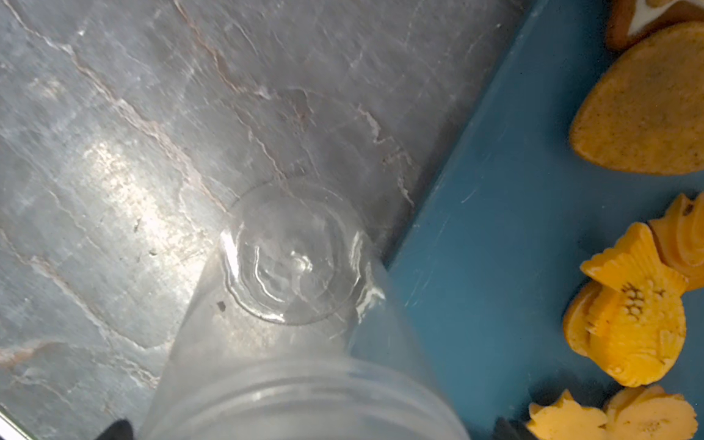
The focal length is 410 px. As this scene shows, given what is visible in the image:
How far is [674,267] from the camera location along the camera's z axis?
0.613 ft

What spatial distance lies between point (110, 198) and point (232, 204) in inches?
1.86

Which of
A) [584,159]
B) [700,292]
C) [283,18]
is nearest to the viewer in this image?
[283,18]

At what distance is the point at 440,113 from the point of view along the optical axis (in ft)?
0.538

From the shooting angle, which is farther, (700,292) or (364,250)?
(700,292)

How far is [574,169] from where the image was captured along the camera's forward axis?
0.585 ft

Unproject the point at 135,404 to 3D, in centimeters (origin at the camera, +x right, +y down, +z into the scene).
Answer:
(-10.1, 8.0, 18.2)

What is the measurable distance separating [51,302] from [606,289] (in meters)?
0.230

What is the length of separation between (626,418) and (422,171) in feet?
0.486

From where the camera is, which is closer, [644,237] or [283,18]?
[283,18]

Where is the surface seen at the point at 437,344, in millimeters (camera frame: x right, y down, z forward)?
(38, 53, 194)

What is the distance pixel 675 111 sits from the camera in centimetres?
15.3

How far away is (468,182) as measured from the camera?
0.564ft

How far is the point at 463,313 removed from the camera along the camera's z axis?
0.626 feet

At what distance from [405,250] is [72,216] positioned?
134mm

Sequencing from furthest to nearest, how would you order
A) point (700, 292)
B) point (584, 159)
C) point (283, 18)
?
1. point (700, 292)
2. point (584, 159)
3. point (283, 18)

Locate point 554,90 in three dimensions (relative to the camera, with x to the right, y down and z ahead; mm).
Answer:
(77, -47, 166)

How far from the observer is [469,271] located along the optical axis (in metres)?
0.185

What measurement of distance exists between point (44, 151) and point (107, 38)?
0.152 ft

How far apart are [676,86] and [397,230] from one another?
0.105m

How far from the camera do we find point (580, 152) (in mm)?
164

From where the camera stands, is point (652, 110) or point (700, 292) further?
point (700, 292)

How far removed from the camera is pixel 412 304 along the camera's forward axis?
0.607ft
